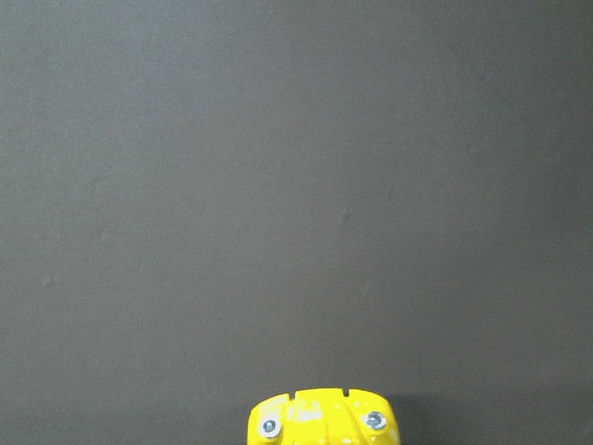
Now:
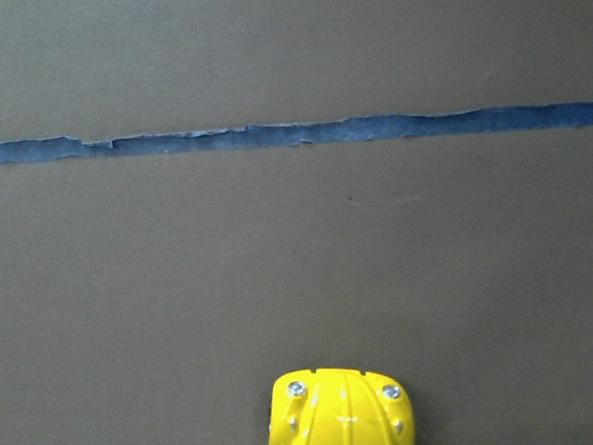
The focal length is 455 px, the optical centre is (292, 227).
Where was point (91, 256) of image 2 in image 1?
out of view
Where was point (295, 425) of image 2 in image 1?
out of view
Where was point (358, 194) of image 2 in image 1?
out of view
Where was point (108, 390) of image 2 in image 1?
out of view
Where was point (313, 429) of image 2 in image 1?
out of view
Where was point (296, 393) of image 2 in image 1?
moved
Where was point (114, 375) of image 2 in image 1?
out of view
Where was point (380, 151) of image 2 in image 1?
out of view
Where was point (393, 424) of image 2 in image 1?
moved
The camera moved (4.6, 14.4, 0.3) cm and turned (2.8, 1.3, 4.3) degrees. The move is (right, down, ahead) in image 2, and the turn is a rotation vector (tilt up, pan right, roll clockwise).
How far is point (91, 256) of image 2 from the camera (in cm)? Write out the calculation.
In image 1: out of view, so can't triangulate
Depth ~ 16.9 cm
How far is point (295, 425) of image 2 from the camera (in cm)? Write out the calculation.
In image 1: out of view, so can't triangulate
Depth ~ 13.6 cm
